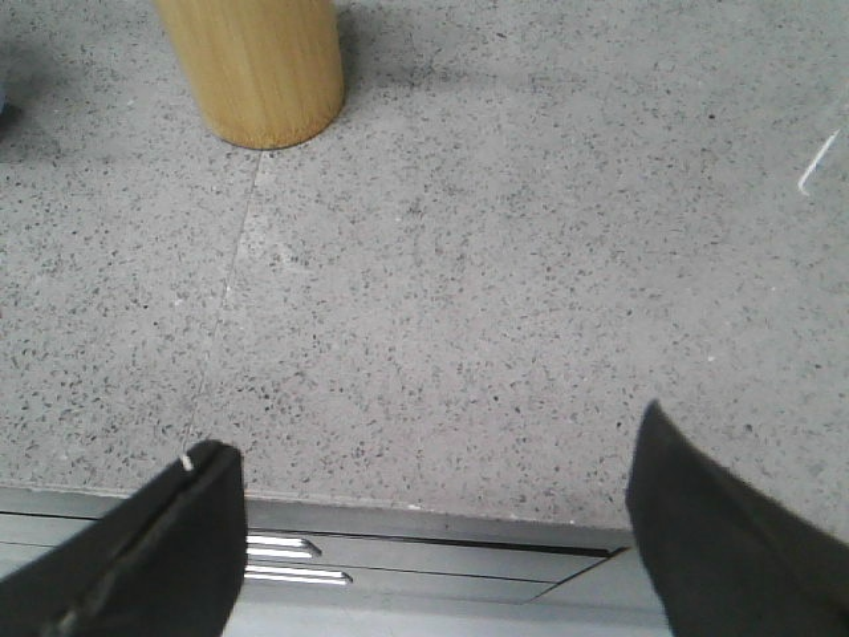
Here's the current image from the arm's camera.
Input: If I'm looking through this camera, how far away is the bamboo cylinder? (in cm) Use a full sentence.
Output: Measured from the camera, the bamboo cylinder is 29 cm away.
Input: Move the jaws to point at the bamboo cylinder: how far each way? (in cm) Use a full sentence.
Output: Depth aside, aligning with the bamboo cylinder needs a move of 8 cm left and 7 cm up.
